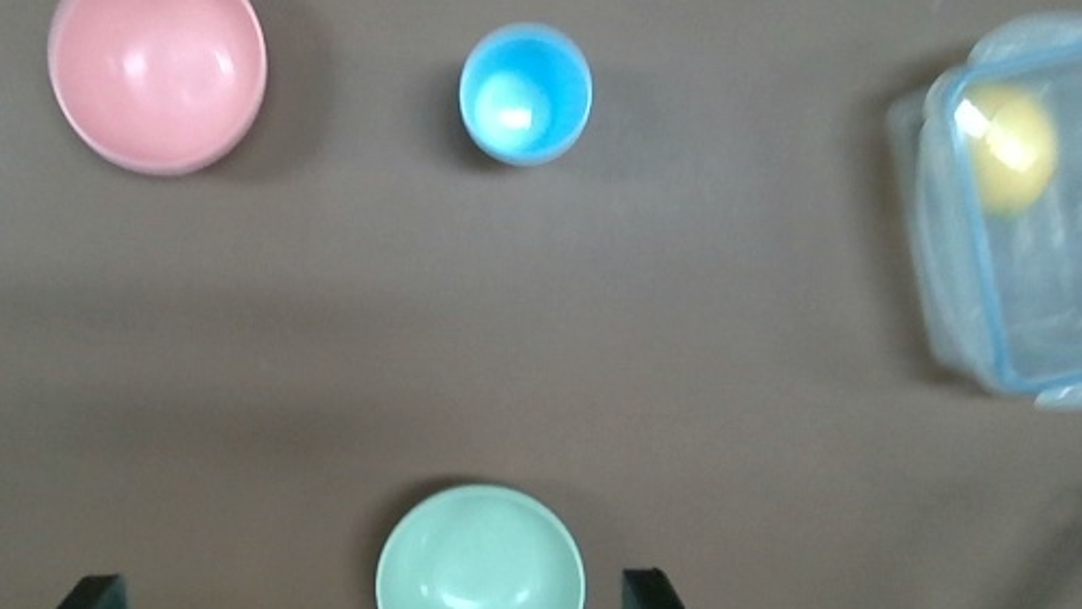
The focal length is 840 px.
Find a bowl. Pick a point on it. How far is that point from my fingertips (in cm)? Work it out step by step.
Where the fingertips would meet: at (377, 581), depth ≈ 16.4 cm
Bowl: at (156, 42), depth ≈ 55.1 cm
Forward = object depth - fingertip depth = 55.1 - 16.4 = 38.7 cm
Right of the fingertips ≈ -17.2 cm
Down from the fingertips ≈ -21.6 cm
Straight-line distance = √(forward² + right² + down²) = √(38.7² + (-17.2)² + (-21.6)²) = 47.5 cm
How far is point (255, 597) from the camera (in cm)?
59.4
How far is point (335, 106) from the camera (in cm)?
56.6
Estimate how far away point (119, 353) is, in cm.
58.2
